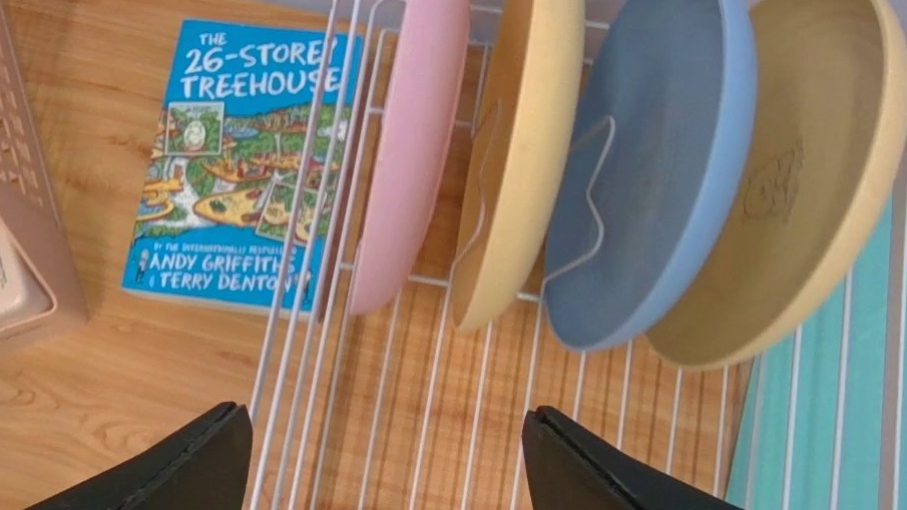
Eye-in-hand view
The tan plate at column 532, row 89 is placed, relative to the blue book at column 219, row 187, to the right in this shot.
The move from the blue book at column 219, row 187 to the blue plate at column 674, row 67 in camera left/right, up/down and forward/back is 24.2 centimetres right, 2.5 centimetres up and 13.2 centimetres back.
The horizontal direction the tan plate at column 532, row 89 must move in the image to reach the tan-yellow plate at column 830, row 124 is right.
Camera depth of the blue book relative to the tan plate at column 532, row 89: farther.
